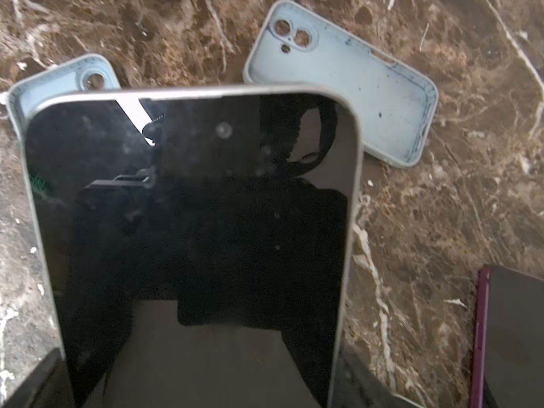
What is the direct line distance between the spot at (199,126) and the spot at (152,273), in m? Around 0.03 m
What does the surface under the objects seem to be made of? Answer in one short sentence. It seems to be made of polished stone, such as marble, or something made to look like it.
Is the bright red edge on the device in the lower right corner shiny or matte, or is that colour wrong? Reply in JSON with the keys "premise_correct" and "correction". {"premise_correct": false, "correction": "The edge of the device in the lower right corner is purple or dark magenta, not bright red."}
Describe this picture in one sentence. A large dark-screened device with reflections on it fills the middle of the view above a brown veined surface, with two light blue phone cases behind it and part of a purple-edged device at the lower right.
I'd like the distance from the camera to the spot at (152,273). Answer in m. Around 0.08 m
